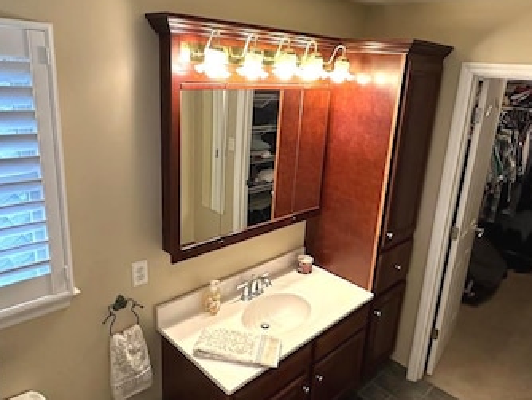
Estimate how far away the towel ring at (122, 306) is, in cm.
171.1
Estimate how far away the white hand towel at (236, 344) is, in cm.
175.6
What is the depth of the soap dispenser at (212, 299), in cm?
199.9
